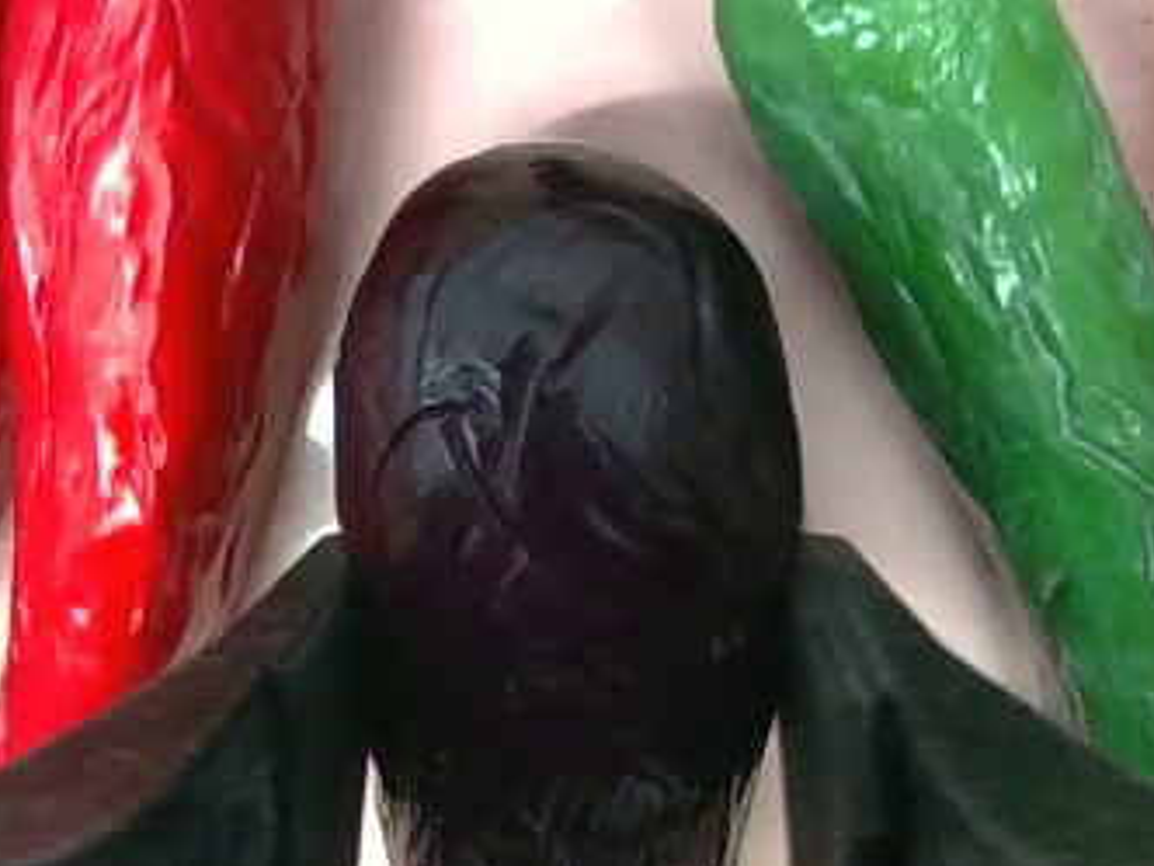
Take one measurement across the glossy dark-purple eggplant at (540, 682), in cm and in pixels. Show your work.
Actual size ≈ 3.7 cm
Edges: (367, 700), (779, 659)
Apparent size = sqrt((779 - 367)^2 + (700 - 659)^2) = 414 px
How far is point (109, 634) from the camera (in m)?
0.132
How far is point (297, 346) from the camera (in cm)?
14.1
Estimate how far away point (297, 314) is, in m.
0.137
